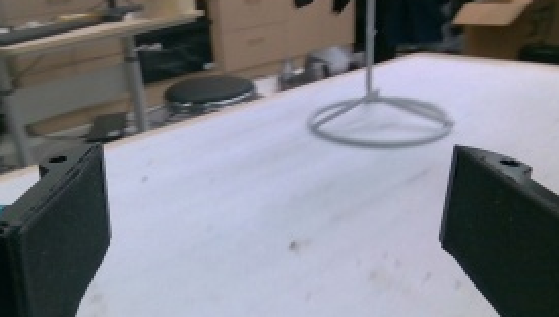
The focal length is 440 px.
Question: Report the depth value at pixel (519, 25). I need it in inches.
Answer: ~82.6 in

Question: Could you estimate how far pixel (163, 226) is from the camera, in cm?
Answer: ~29.2 cm

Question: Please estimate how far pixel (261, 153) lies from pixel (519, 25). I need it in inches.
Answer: ~83.0 in

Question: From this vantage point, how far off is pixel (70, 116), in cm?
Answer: ~256.3 cm

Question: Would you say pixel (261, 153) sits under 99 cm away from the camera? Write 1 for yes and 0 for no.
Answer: 1

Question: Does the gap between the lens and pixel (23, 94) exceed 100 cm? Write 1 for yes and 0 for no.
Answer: 1

